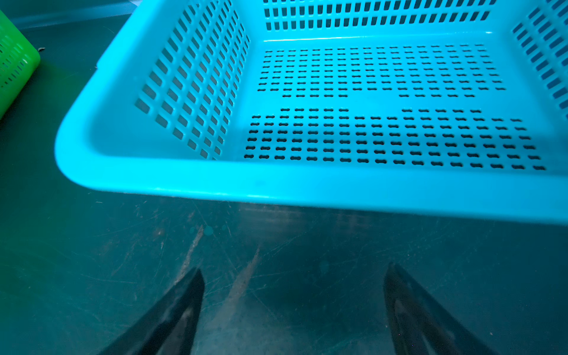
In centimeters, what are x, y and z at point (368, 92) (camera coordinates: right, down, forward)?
(8.6, -7.2, 20.6)

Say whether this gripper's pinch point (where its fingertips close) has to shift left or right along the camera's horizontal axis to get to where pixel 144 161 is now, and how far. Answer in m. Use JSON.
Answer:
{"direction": "left", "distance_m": 0.053}

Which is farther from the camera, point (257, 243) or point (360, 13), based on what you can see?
point (360, 13)

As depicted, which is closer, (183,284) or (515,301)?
(183,284)

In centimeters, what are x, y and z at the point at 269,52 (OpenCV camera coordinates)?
(-1.9, -13.3, 24.9)

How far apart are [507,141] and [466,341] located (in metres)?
0.188

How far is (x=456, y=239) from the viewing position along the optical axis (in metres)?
0.147

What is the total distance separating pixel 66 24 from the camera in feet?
1.114

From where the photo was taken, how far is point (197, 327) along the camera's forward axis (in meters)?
0.140

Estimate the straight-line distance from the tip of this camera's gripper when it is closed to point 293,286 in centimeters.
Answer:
5.9

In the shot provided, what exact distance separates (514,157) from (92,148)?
0.283 m

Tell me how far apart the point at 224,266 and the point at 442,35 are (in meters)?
0.321

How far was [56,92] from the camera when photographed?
0.266m

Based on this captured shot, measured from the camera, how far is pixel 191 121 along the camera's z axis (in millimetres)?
150

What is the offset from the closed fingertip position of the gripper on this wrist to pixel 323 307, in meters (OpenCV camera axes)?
(0.028, 0.041, 0.043)

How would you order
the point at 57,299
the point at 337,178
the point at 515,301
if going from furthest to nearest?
the point at 57,299
the point at 515,301
the point at 337,178

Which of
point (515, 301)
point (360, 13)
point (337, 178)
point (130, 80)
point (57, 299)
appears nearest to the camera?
point (337, 178)

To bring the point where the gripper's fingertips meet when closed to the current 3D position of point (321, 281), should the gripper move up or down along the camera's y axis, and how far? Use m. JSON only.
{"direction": "down", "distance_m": 0.028}

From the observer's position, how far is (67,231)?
17.9cm

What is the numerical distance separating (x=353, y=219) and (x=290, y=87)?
0.474 feet

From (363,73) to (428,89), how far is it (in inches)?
2.56

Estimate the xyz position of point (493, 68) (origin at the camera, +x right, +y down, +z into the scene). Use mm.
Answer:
(212, -93, 202)

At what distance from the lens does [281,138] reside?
0.633 ft

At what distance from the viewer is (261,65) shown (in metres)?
0.241

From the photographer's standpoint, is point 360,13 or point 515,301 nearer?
point 515,301

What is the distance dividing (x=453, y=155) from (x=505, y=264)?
0.080 meters

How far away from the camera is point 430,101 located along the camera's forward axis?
19.4 cm
